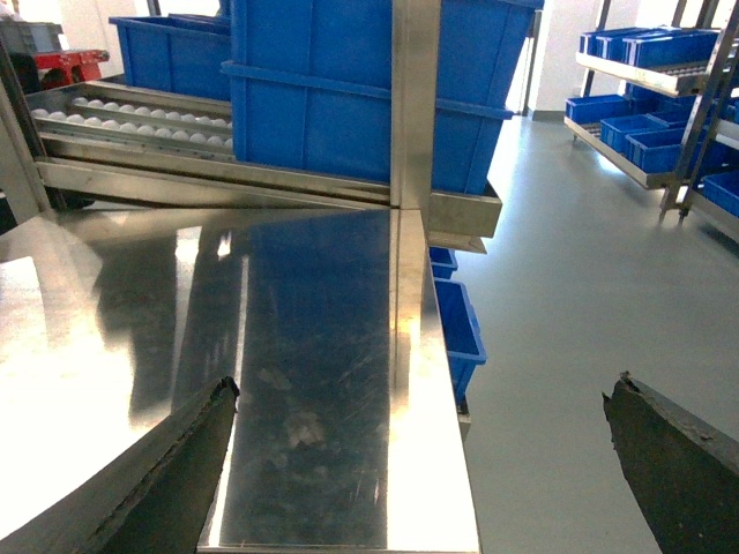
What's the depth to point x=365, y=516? Maybe 29.2 cm.
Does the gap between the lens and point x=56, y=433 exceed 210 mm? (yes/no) Yes
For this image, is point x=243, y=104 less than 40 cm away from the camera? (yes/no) No
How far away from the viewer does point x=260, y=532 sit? Point x=260, y=532 sits about 28.2 cm away.
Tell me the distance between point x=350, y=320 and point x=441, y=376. Best guess: 12.2 cm.
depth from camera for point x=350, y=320 It's roughly 48.3 cm from the lens.
